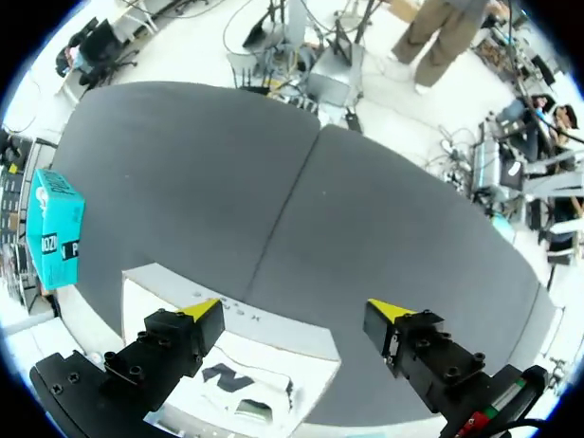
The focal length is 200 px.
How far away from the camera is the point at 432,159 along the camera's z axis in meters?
1.091

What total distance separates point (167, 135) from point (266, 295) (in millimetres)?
399

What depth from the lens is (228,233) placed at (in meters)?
0.340

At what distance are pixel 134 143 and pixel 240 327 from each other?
1.585ft

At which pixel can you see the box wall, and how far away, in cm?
(268,326), 27.9 cm

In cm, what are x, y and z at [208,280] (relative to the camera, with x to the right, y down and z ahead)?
(-15.6, 11.2, 33.5)

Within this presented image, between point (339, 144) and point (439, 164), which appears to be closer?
point (339, 144)

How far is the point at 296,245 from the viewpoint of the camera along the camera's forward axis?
0.337 m

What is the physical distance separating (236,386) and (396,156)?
20.81 inches

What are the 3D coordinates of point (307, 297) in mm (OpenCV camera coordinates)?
(27, 137, 332)

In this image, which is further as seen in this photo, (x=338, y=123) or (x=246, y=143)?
(x=338, y=123)

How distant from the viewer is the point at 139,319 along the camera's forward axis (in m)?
0.290

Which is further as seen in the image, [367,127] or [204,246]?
[367,127]

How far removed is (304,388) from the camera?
28.2 centimetres

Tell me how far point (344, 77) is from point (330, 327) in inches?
41.38

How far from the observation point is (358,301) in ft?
1.083

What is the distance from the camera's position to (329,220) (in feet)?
1.112

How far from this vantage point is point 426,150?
3.600 feet
